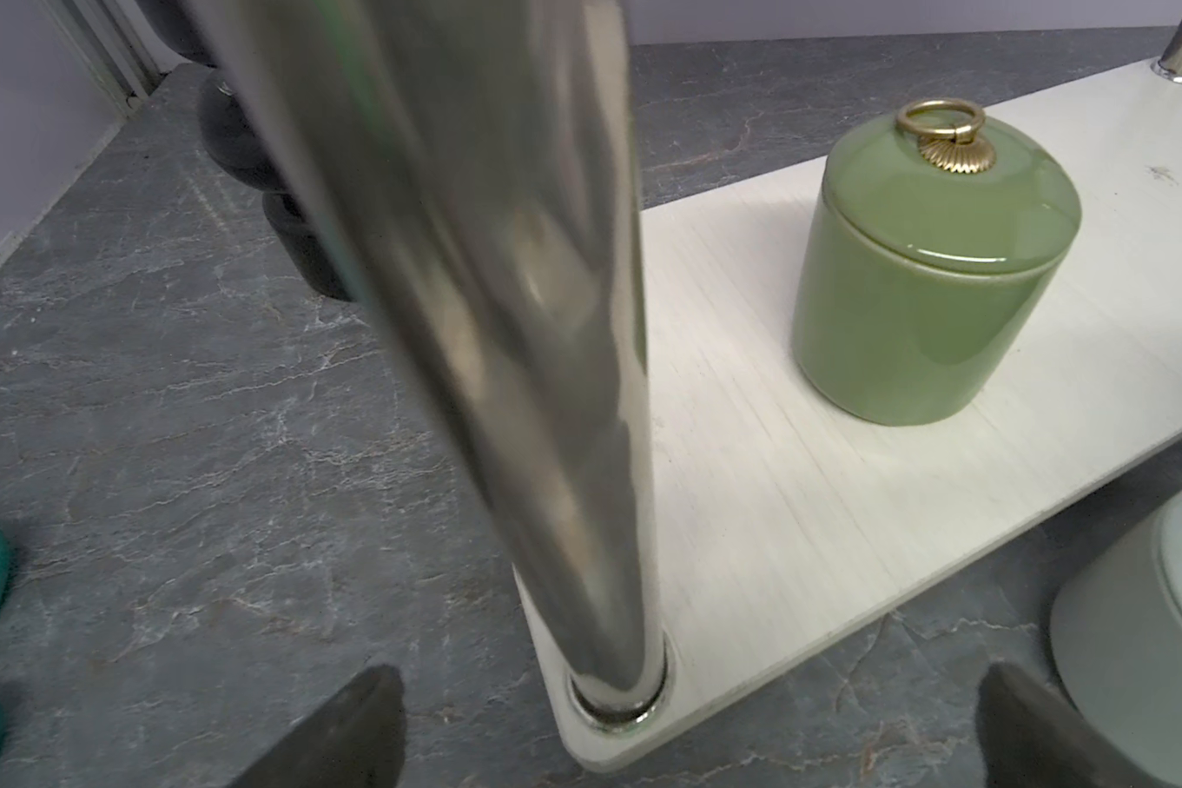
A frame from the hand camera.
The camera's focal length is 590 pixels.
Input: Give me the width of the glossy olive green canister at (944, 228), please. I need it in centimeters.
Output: Something like 6.9 cm.
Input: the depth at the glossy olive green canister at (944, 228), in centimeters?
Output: About 15.9 cm.
